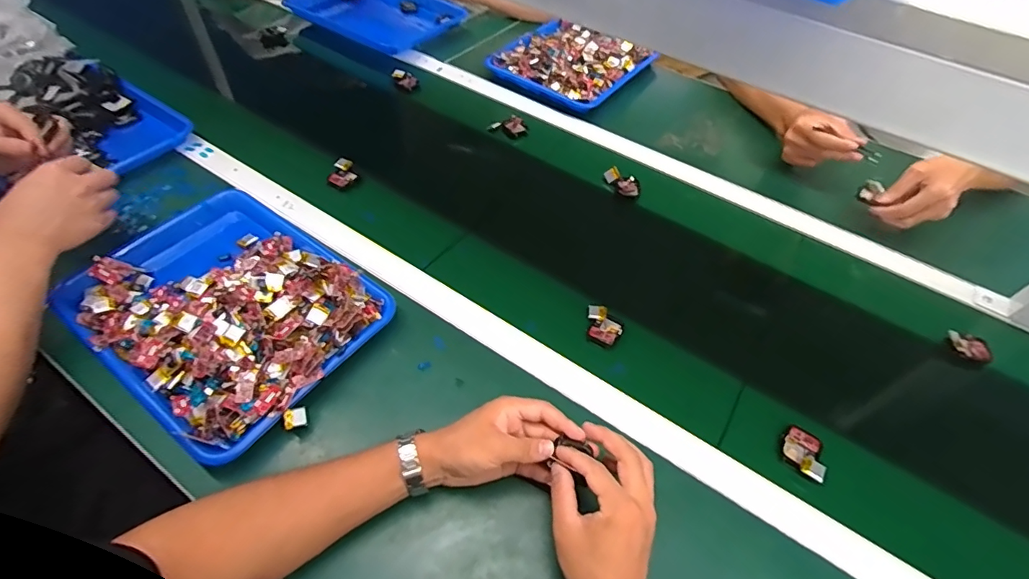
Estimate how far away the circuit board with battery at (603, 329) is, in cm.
60.3
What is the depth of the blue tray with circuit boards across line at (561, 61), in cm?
97.9
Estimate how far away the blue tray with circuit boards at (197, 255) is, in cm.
58.2
